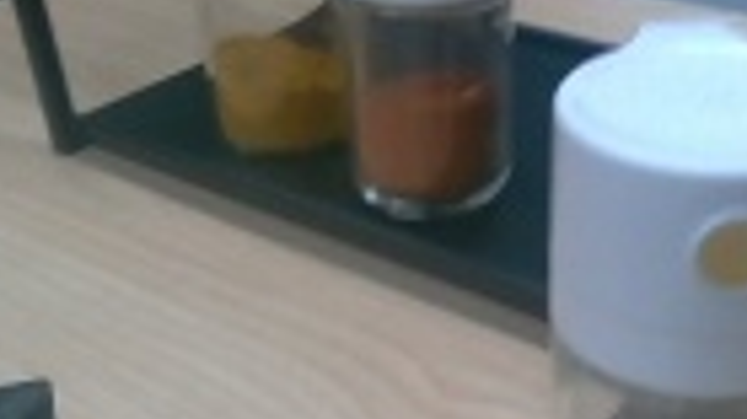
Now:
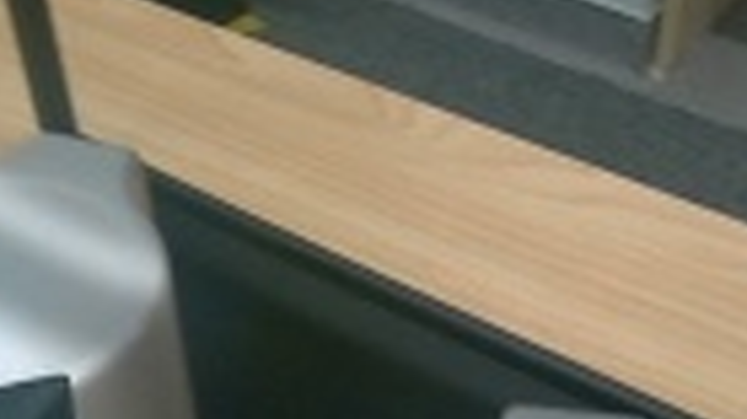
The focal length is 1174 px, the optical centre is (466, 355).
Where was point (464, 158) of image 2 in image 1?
[641, 5]
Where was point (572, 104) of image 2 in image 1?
hidden
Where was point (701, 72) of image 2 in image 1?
out of view
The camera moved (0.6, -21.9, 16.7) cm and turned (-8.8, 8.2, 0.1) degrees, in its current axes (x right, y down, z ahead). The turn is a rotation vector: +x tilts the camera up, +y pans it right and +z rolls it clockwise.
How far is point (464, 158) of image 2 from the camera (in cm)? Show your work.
Same point in image 1: (641, 5)
Lens distortion: small
With the camera's turn undone = (641, 5) rotated by (8.8, -8.2, -0.1) degrees = (476, -198)
Shift in y = -198 − 158 = -356 px
Pixels from centre = -198 − 355 = -553 px
Depth = (focal length × move down − pixels from centre × move ahead) ÷ shift = (1174 × (-21.9) − (-553) × 16.7) ÷ (-356) = (-25710.6 − (-9235.1)) ÷ (-356) = -16475.5 ÷ (-356) = 46.3 cm
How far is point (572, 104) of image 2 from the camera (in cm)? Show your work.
Same point in image 1: hidden, so can't triangulate
Depth by eye ≈ 164.0 cm
